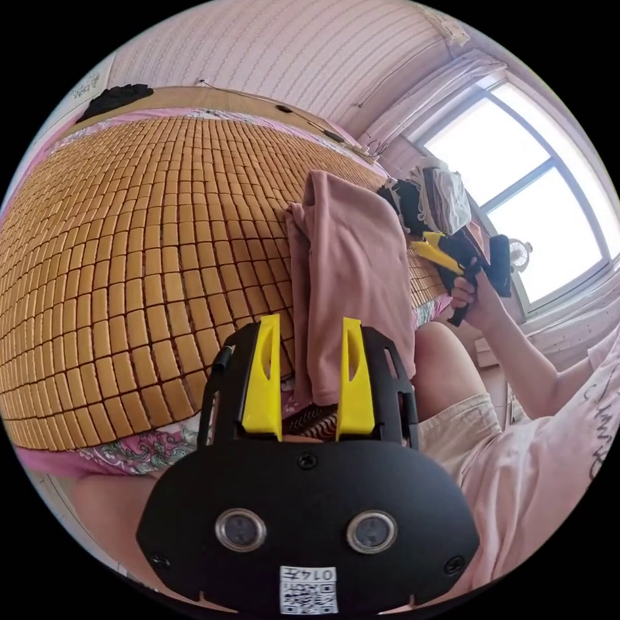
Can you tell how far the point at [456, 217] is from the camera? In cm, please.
60.2 cm

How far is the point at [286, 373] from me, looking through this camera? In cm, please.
24.8 cm

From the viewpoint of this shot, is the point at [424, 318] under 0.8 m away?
Yep

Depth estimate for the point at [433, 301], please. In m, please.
0.645 m

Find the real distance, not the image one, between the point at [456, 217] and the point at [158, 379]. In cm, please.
105.2 cm

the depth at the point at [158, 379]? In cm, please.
16.3 cm

